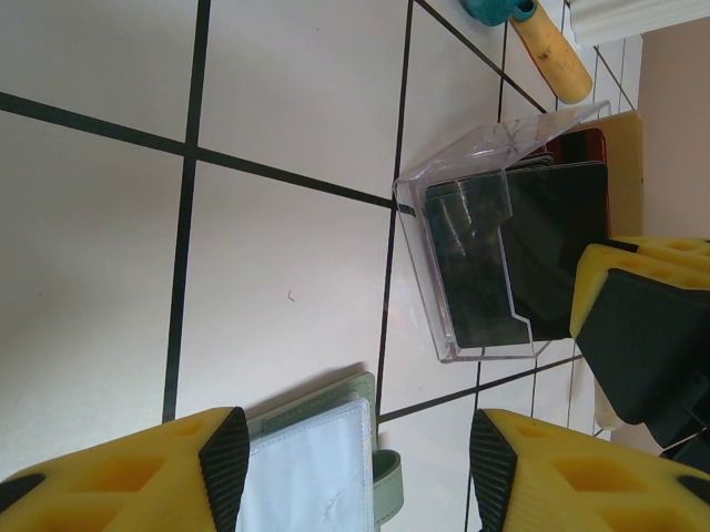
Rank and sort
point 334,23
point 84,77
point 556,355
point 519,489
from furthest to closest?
point 556,355
point 334,23
point 84,77
point 519,489

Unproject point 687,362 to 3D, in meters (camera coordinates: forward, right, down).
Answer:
(0.139, 0.107, 0.030)

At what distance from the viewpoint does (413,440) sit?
0.745 ft

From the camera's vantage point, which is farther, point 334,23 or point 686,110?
point 686,110

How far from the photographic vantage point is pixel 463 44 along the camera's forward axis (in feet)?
0.79

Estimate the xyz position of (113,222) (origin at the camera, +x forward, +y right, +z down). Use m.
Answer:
(0.116, -0.064, -0.012)

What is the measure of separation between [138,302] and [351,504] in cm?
11.3

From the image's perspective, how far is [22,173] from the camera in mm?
101

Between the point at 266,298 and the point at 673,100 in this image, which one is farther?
the point at 673,100

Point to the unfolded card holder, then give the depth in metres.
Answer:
[305, 460], 0.156 metres

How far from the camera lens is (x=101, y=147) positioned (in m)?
0.11

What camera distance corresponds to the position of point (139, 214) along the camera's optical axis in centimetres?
12.1

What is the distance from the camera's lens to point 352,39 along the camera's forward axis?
0.18m

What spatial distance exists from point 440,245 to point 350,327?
0.202ft

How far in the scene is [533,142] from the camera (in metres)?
0.20

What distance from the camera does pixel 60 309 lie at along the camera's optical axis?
0.355 feet

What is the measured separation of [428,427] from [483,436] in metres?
0.16

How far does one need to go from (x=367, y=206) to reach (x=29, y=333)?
127 mm
